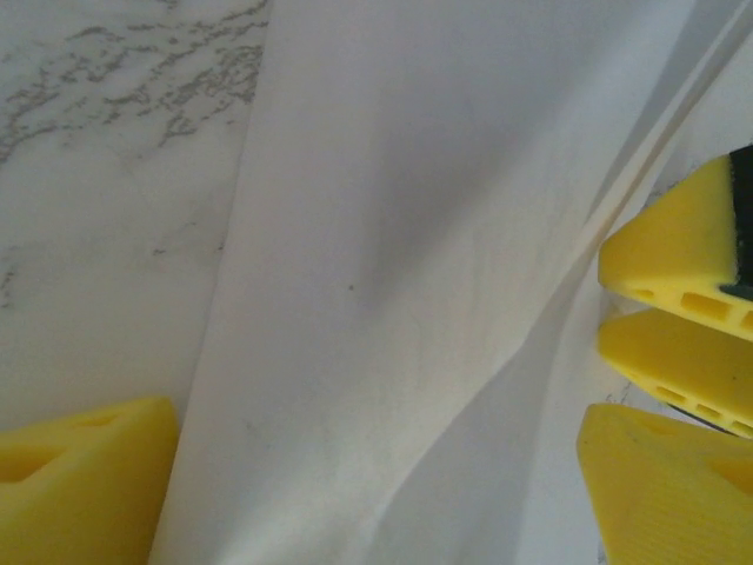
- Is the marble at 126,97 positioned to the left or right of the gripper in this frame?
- Left.
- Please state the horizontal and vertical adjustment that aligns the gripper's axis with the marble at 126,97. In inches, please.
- Left: 1.9 in; up: 2.4 in.
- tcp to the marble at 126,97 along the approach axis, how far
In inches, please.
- Around 0.9 in.
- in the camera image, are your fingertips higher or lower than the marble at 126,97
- Lower.
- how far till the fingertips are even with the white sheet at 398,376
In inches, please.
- Around 1.1 in.
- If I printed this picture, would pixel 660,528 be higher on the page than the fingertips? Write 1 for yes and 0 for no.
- 0.
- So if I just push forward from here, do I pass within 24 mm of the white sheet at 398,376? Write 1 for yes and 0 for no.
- 1
